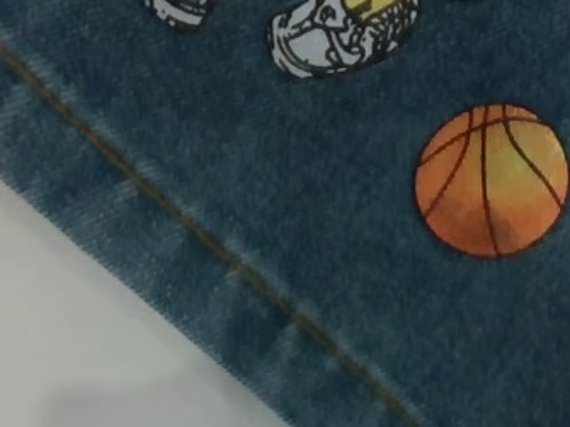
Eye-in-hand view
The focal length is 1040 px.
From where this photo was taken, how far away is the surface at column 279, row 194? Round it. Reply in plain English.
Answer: About 19cm.
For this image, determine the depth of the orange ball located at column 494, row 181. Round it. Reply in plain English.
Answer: About 19cm.
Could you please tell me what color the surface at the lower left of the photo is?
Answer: Pale grey or off-white.
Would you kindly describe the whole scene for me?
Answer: A piece of blue denim fabric fills most of the view, with a line of brownish stitching running along its hemmed edge. Printed on it are an orange basketball and, at the top, what look like black-and-white sneakers. A plain, pale surface shows in the lower left corner.
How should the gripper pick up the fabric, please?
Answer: Pinch it gently by the hemmed edge.
